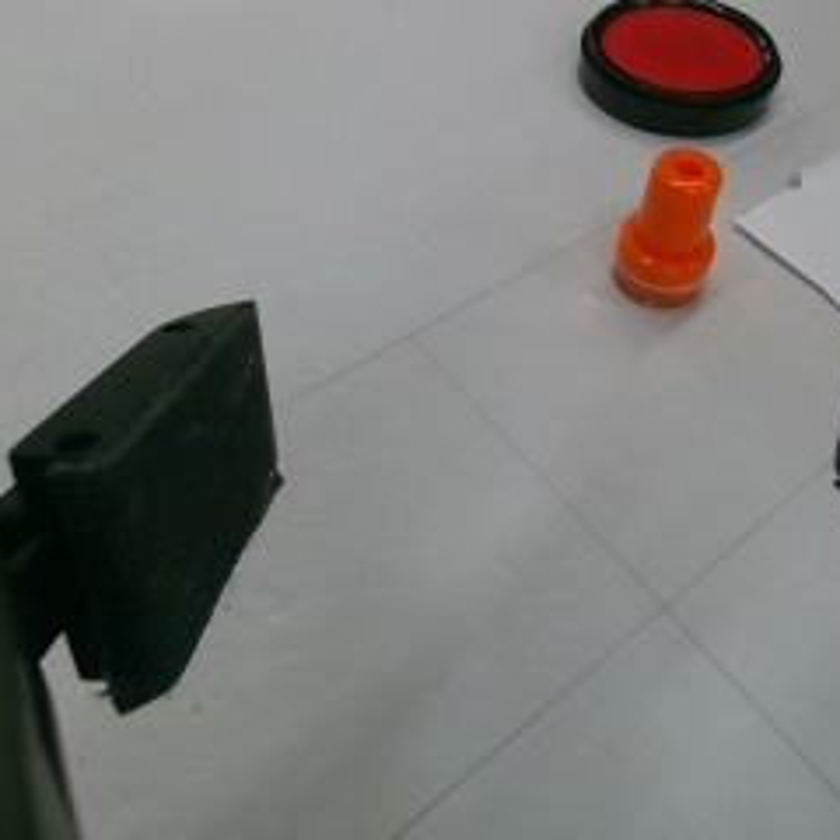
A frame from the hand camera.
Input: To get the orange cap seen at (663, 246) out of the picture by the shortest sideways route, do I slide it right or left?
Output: right
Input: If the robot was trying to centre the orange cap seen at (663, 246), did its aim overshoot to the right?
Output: no
